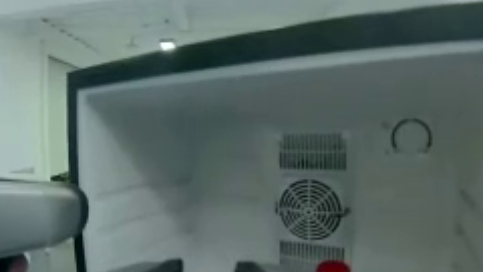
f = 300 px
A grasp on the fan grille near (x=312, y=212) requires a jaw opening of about 8.2 centimetres.
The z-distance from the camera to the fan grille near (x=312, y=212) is 35.9 centimetres.
